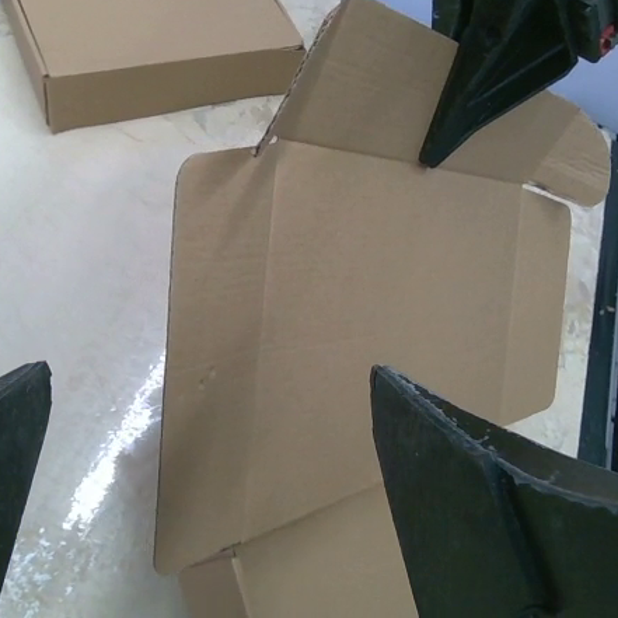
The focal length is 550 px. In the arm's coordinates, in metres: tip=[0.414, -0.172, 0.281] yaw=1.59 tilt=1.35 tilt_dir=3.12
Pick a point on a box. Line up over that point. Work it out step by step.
Box: at (332, 259)
Where the gripper would land: (178, 434)
Gap right in the picture: about 0.067 m
Gap up in the picture: about 0.082 m
Picture right, in the arm's axes = (cos(yaw), sin(yaw)) = (cos(1.59), sin(1.59)) = (-0.019, 1.000)
Picture up, in the arm's axes = (-sin(yaw), cos(yaw)) = (-1.000, -0.019)
Move = gap right * picture right + gap up * picture up = 0.067 * (-0.019, 1.000) + 0.082 * (-1.000, -0.019) = (-0.083, 0.065) m
New position = tip + move = (0.414, -0.172) + (-0.083, 0.065) = (0.331, -0.107) m
Length of the move = sqrt((-0.083)^2 + 0.065^2) = 0.105 m
Lined up already (within 0.02 m)? 0.105 >= 0.02, so no
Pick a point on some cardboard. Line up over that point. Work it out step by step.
Cardboard: at (131, 30)
Where the gripper would land: (178, 434)
Gap right in the picture: about -0.047 m
Gap up in the picture: about 0.398 m
Picture right, in the arm's axes = (cos(yaw), sin(yaw)) = (cos(1.59), sin(1.59)) = (-0.019, 1.000)
Picture up, in the arm's axes = (-sin(yaw), cos(yaw)) = (-1.000, -0.019)
Move = gap right * picture right + gap up * picture up = -0.047 * (-0.019, 1.000) + 0.398 * (-1.000, -0.019) = (-0.397, -0.055) m
New position = tip + move = (0.414, -0.172) + (-0.397, -0.055) = (0.017, -0.227) m
Length of the move = sqrt((-0.397)^2 + (-0.055)^2) = 0.401 m
Lined up already (within 0.02 m)? 0.401 >= 0.02, so no
